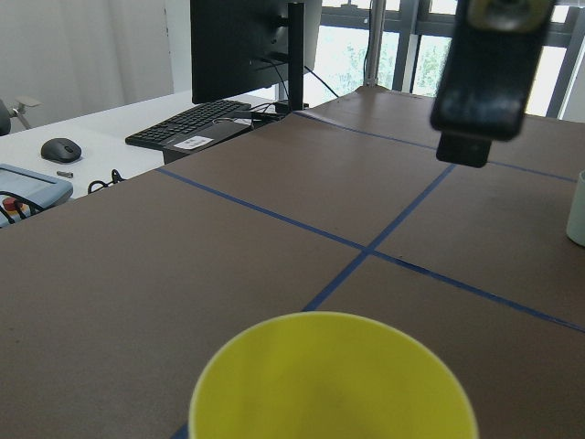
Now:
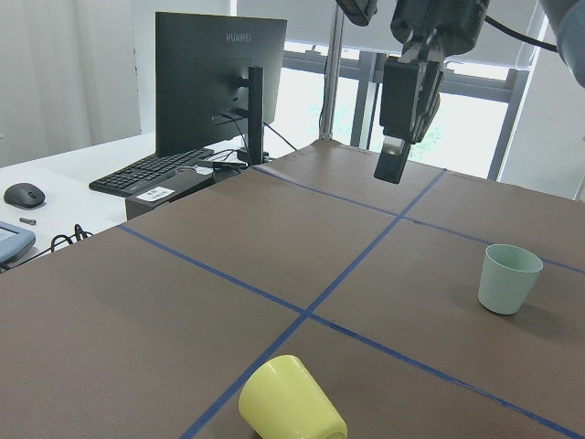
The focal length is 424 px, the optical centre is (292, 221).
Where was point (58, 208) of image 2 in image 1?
[95, 162]
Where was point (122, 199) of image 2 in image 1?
[160, 152]
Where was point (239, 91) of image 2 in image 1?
[278, 33]
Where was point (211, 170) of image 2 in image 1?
[250, 120]
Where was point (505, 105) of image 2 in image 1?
[563, 50]
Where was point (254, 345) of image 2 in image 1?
[312, 281]
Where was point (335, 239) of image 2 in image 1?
[392, 178]
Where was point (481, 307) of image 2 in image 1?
[571, 243]
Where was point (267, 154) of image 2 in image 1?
[307, 105]
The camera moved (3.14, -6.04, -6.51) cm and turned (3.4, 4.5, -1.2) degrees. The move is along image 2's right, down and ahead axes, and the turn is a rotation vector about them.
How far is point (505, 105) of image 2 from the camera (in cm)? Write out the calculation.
Match in image 1: (563, 50)
Lens distortion: small
With the camera's turn undone = (563, 50) rotated by (-3.4, -4.5, 1.2) degrees = (516, 90)
Disparity in y = 90 - 105 = -15 px
Pixels from centre = 90 - 221 = -131 px
Depth = (focal length * move down - pixels from centre * move ahead) / disparity = (424 * (-6.04) - (-131) * (-6.51)) / (-15) = (-2560.96 - 852.81) / (-15) = -3413.77 / (-15) = 227.6 cm
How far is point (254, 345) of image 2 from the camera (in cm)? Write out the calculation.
Match in image 1: (312, 281)
Lens distortion: small
With the camera's turn undone = (312, 281) rotated by (-3.4, -4.5, 1.2) degrees = (277, 307)
Disparity in y = 307 - 345 = -38 px
Pixels from centre = 307 - 221 = 86 px
Depth = (focal length * move down - pixels from centre * move ahead) / disparity = (424 * (-6.04) - 86 * (-6.51)) / (-38) = (-2560.96 - (-559.86)) / (-38) = -2001.1 / (-38) = 52.7 cm
